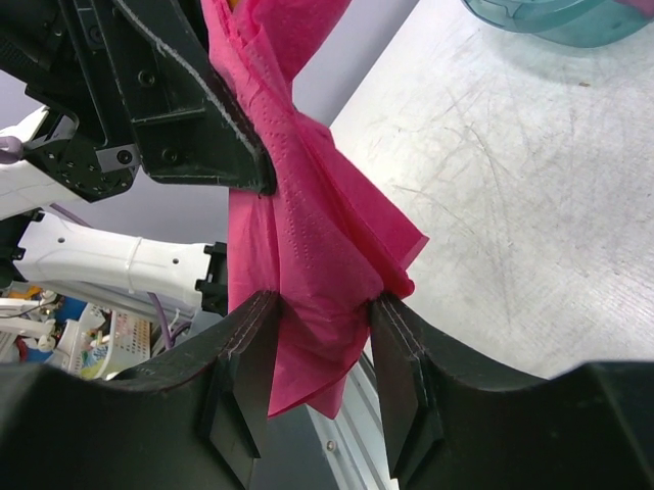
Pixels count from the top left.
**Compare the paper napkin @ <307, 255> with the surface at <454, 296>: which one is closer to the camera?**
paper napkin @ <307, 255>

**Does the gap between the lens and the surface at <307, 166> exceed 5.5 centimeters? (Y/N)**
Y

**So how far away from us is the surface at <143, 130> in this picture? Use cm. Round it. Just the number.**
16

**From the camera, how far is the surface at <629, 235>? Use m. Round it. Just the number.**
0.30

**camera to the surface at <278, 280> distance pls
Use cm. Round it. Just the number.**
13

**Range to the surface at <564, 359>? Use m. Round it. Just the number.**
0.30

